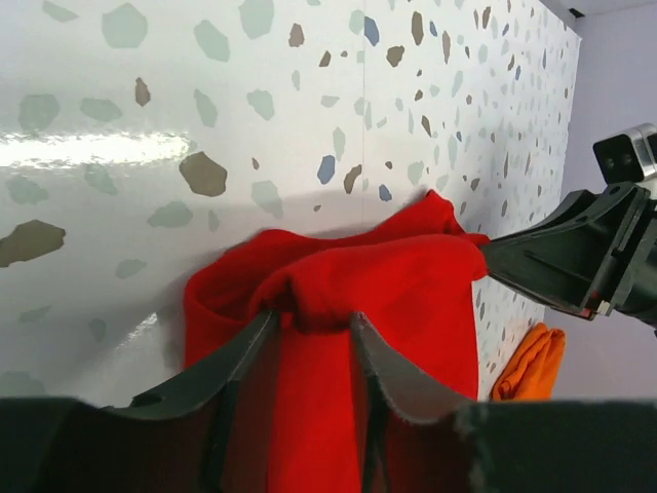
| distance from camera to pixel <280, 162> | 18.4 centimeters |
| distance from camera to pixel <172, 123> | 14.4 centimeters |
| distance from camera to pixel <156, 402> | 6.7 centimeters |
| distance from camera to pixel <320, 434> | 19.5 centimeters |
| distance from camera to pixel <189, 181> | 15.2 centimeters |
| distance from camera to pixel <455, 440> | 3.3 centimeters |
